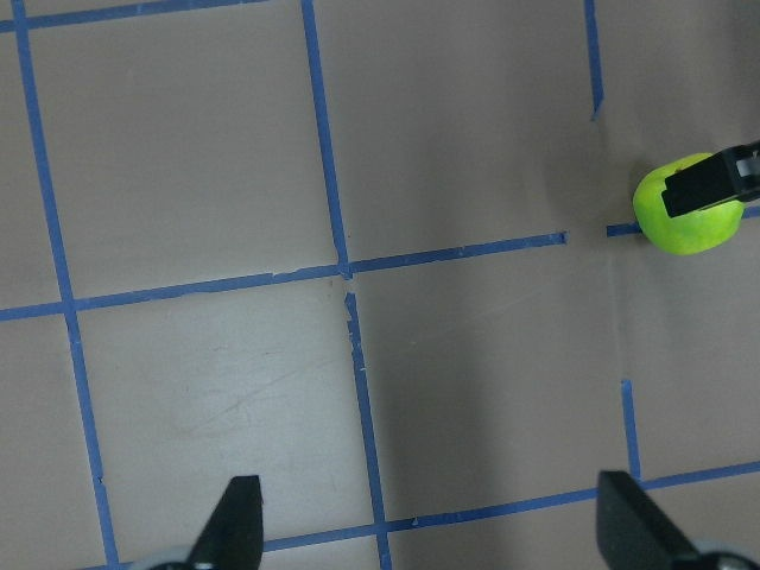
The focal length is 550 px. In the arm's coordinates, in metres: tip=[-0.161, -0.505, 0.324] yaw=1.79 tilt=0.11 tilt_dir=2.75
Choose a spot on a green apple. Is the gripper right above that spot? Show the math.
Green apple: at (686, 234)
Going straight down, the gripper lands at: (377, 344)
Gap right in the picture ≈ 0.246 m
Gap up in the picture ≈ 0.088 m
Picture right, in the arm's axes = (cos(yaw), sin(yaw)) = (cos(1.79), sin(1.79)) = (-0.217, 0.976)
Picture up, in the arm's axes = (-sin(yaw), cos(yaw)) = (-0.976, -0.217)
Move = gap right * picture right + gap up * picture up = 0.246 * (-0.217, 0.976) + 0.088 * (-0.976, -0.217) = (-0.139, 0.221) m
Target = tip + move = (-0.161, -0.505) + (-0.139, 0.221) = (-0.300, -0.284) m
Length of the move = sqrt((-0.139)^2 + 0.221^2) = 0.261 m
Lined up (within 0.02 m)? 0.261 >= 0.02, so no
